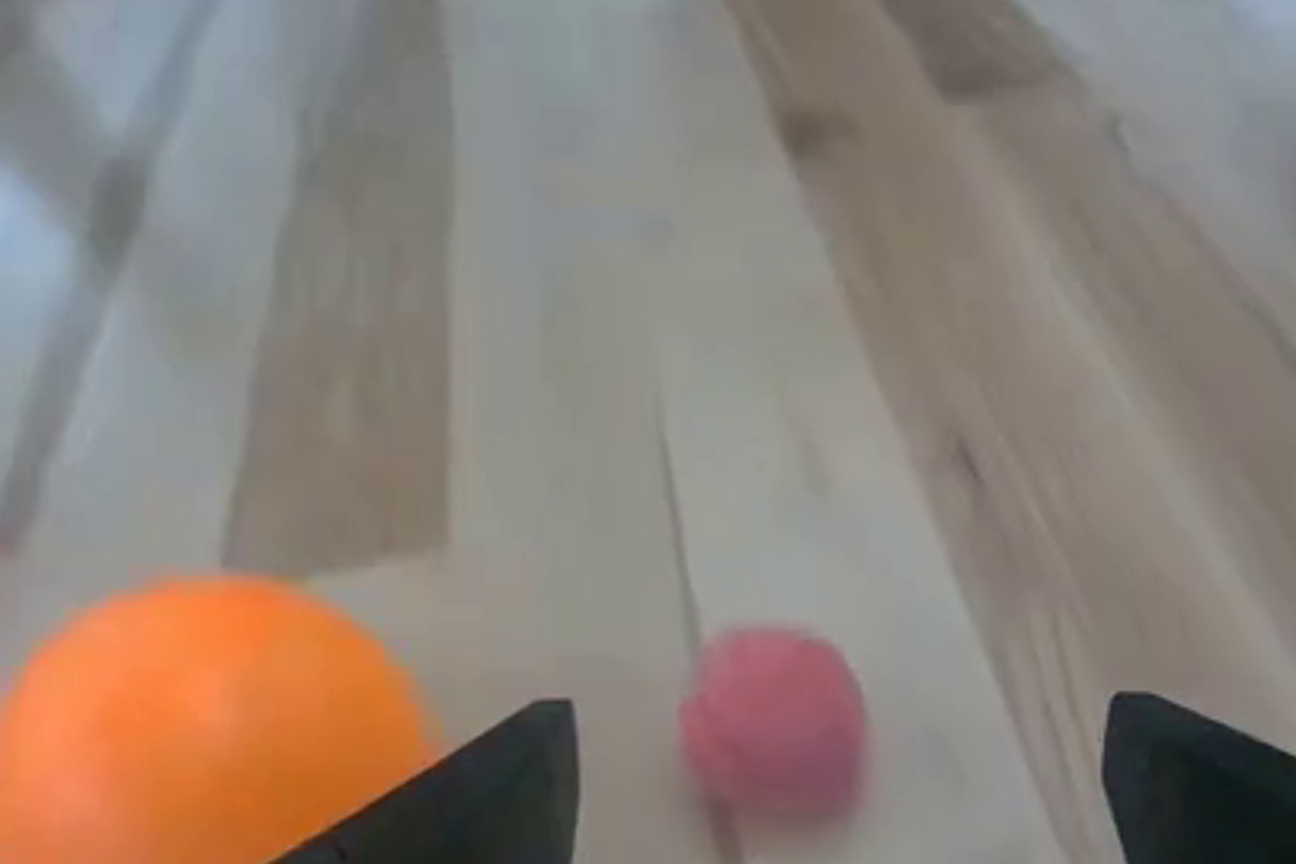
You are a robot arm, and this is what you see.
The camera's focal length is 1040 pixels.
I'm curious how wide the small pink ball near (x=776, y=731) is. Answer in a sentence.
I'd estimate 1 inch.

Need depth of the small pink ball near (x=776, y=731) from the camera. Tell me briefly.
Approximately 5 inches.

